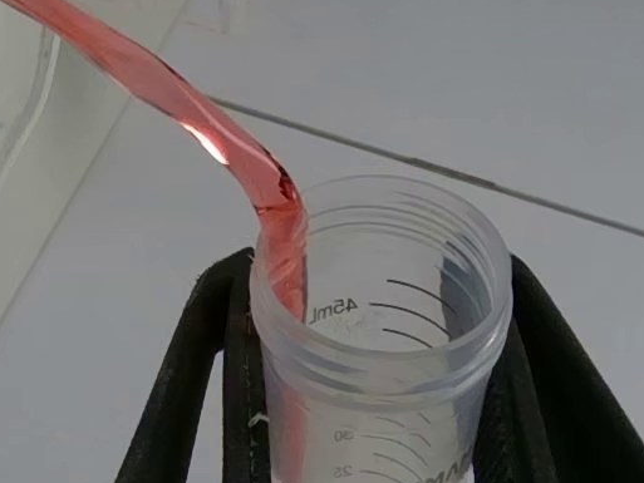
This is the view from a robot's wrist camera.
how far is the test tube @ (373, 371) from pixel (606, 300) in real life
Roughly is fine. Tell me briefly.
I'd say 30cm.
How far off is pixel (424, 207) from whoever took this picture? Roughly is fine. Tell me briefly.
Looks like 16cm.
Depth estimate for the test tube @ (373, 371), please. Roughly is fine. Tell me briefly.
Roughly 13cm.
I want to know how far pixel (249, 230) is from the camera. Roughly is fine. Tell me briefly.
I'd say 40cm.
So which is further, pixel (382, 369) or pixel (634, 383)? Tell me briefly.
Pixel (634, 383) is further.
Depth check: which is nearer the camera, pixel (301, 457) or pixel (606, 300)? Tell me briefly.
It's pixel (301, 457).
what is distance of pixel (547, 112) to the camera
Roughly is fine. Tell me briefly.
About 45cm.
